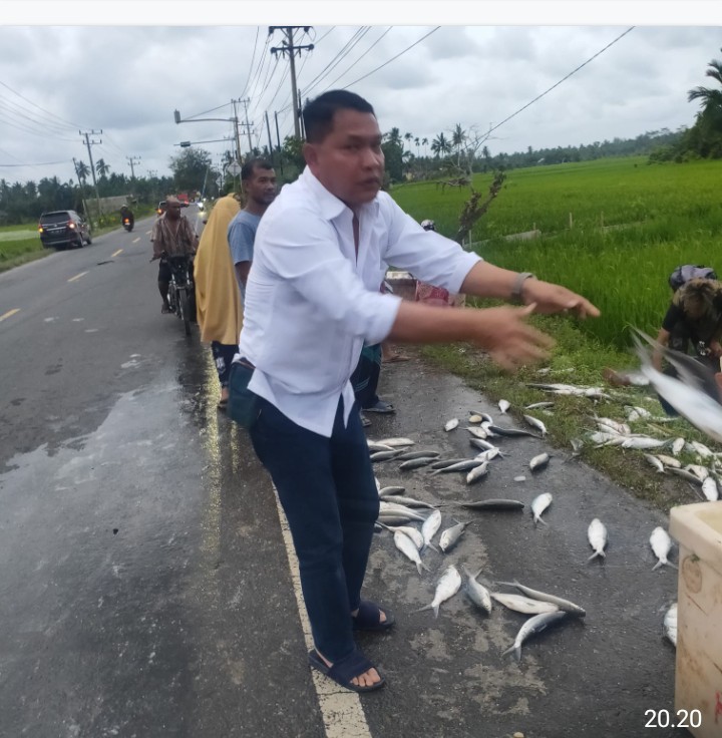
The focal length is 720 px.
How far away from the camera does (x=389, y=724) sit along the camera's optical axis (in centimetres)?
262

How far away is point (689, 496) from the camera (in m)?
4.15

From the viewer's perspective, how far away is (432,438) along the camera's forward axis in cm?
541

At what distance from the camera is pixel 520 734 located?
2.52 meters

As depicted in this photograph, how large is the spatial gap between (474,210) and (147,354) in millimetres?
5328

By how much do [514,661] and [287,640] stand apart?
0.96 metres

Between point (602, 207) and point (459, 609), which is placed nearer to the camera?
point (459, 609)

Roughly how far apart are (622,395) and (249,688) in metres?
4.14

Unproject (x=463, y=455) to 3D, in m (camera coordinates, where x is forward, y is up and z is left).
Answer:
(5.04, -0.60, -0.71)

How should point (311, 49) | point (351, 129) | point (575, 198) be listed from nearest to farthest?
point (351, 129) < point (575, 198) < point (311, 49)

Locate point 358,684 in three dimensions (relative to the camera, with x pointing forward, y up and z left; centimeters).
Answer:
(276, -120, 1)

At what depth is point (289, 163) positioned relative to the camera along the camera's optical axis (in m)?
25.3

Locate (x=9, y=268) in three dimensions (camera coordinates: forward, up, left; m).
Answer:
(23.59, 3.28, 11.44)

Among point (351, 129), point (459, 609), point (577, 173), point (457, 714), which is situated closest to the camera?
point (351, 129)

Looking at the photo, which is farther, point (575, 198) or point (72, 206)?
point (72, 206)

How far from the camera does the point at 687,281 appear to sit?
5133 mm

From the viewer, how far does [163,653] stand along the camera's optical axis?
309 centimetres

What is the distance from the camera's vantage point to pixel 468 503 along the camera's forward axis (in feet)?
14.0

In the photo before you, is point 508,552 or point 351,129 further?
point 508,552

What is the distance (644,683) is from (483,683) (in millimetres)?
593

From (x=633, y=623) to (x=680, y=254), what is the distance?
731cm

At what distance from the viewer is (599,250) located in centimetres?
1148

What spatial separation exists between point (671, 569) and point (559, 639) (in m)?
0.81
